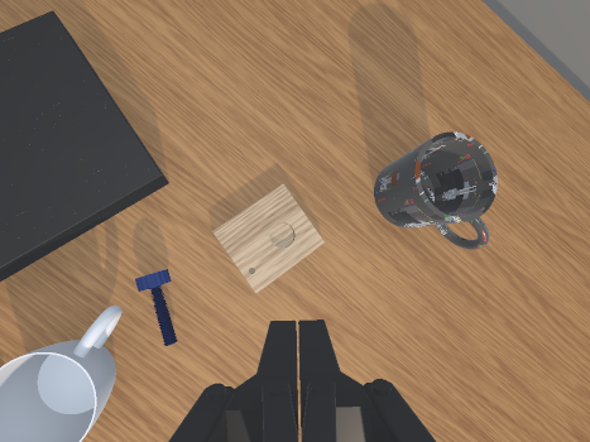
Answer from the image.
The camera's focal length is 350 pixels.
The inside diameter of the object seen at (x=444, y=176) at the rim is 72 millimetres.
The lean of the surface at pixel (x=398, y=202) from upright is 1 degree.
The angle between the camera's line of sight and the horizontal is 78 degrees.
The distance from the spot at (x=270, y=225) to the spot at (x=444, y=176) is 193 millimetres.
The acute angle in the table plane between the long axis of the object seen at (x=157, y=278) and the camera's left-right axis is 73 degrees.
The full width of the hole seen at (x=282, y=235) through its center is 26 millimetres.
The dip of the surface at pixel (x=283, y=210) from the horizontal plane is 0 degrees.
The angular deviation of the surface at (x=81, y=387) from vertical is 90 degrees.
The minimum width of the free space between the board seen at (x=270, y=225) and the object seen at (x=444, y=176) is 74 millimetres.
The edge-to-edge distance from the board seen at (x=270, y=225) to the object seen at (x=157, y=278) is 52 millimetres.
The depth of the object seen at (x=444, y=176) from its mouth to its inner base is 89 millimetres.
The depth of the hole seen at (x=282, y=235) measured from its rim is 5 millimetres.
